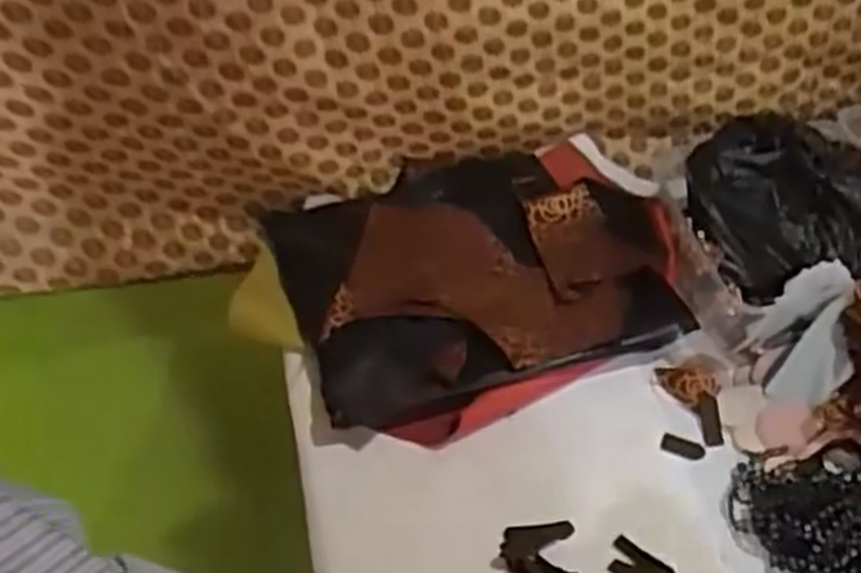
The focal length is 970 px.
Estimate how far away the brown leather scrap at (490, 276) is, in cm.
67.0
